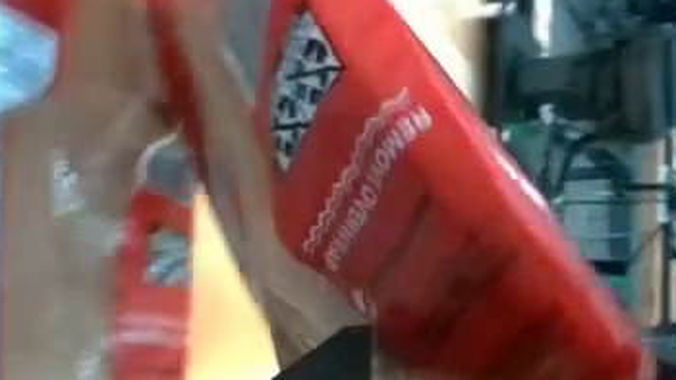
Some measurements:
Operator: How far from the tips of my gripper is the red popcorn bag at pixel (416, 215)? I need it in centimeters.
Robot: approx. 3.0 cm
